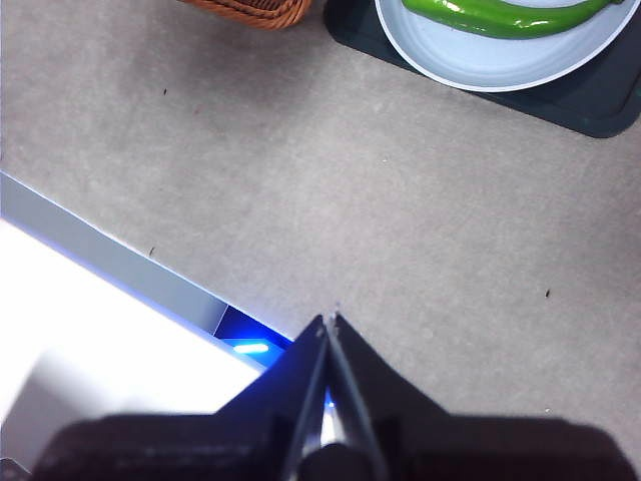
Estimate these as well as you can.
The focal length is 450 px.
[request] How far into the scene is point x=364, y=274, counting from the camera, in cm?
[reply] About 37.5cm.
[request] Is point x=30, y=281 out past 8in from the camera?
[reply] Yes.
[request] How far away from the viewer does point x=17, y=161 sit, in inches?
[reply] About 19.0in.
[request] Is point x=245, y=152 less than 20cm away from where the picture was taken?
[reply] No.
